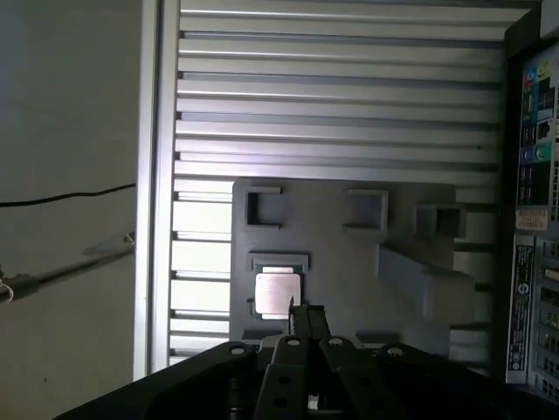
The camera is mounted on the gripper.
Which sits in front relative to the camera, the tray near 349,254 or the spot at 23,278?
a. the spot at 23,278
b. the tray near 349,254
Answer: b
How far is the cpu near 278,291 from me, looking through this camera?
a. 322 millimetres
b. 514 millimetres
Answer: a
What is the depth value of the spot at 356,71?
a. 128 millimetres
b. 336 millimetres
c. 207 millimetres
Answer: b
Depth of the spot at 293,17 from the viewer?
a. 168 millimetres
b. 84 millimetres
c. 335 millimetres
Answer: c
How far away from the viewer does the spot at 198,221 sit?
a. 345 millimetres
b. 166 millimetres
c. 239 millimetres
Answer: a
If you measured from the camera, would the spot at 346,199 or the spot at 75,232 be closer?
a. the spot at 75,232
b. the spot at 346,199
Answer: b
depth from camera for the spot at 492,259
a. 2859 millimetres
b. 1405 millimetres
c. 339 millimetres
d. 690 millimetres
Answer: c
